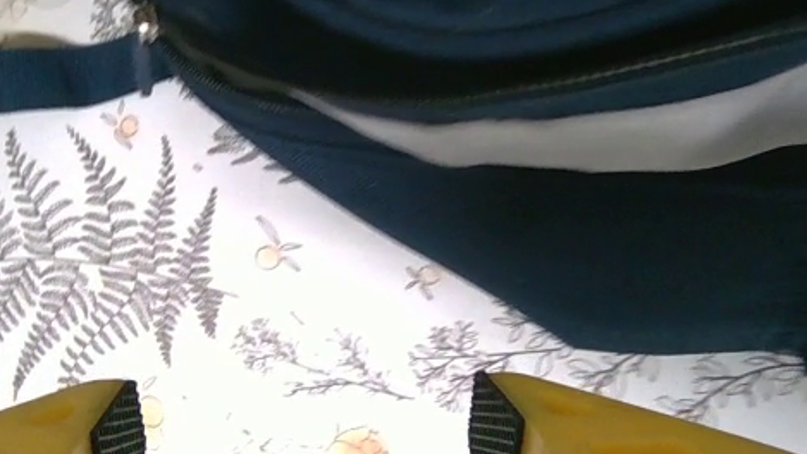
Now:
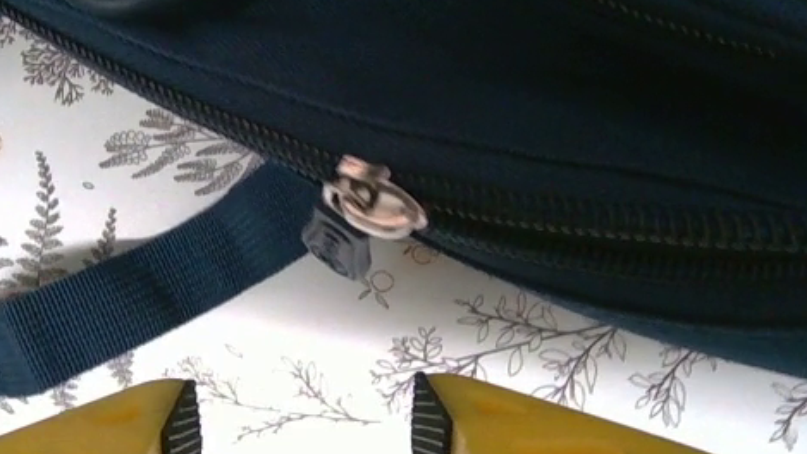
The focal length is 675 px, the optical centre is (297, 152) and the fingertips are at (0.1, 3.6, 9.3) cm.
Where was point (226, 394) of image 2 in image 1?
[287, 353]
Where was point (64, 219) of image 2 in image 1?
[177, 192]
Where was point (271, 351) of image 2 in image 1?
[327, 322]
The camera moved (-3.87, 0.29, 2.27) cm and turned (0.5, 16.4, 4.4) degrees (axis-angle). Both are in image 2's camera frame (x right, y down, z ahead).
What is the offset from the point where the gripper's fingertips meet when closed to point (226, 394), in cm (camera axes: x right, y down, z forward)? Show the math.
In image 1: (287, 353)
Lens distortion: small
With the camera's turn undone = (287, 353) rotated by (-0.5, -16.4, -4.4) degrees = (104, 376)
Disparity in x = 104 - 226 = -122 px
Pixels from centre = 104 - 297 = -193 px
Depth = (focal length * move right - pixels from centre * move ahead) / disparity = (675 * (-3.87) - (-193) * 2.27) / (-122) = (-2612.25 - (-438.11)) / (-122) = -2174.14 / (-122) = 17.8 cm
Right of the camera = (x - centre x) * depth / focal length = (226 - 297) * 17.8 / 675 = -1.9 cm
Down from the camera = (y - centre y) * depth / focal length = (394 - 152) * 17.8 / 675 = 6.4 cm
From the fingertips = (right, down, depth) - fingertips = (-1.9, 6.4, 17.8) - (0.1, 3.6, 9.3) = (-2.0, 2.8, 8.5) cm
Would closing now pinch that exact spot? no
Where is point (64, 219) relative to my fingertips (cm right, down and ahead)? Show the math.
In image 1: (177, 192)
Lens distortion: small
With the camera's turn undone = (177, 192) rotated by (-0.5, -16.4, -4.4) degrees = (-35, 220)
Disparity in x = -35 - 64 = -99 px
Pixels from centre = -35 - 297 = -332 px
Depth = (focal length * move right - pixels from centre * move ahead) / disparity = (675 * (-3.87) - (-332) * 2.27) / (-99) = (-2612.25 - (-753.64)) / (-99) = -1858.61 / (-99) = 18.8 cm
Right of the camera = (x - centre x) * depth / focal length = (64 - 297) * 18.8 / 675 = -6.5 cm
Down from the camera = (y - centre y) * depth / focal length = (219 - 152) * 18.8 / 675 = 1.9 cm
From the fingertips = (right, down, depth) - fingertips = (-6.5, 1.9, 18.8) - (0.1, 3.6, 9.3) = (-6.6, -1.7, 9.5) cm
Would closing now pinch that exact spot? no
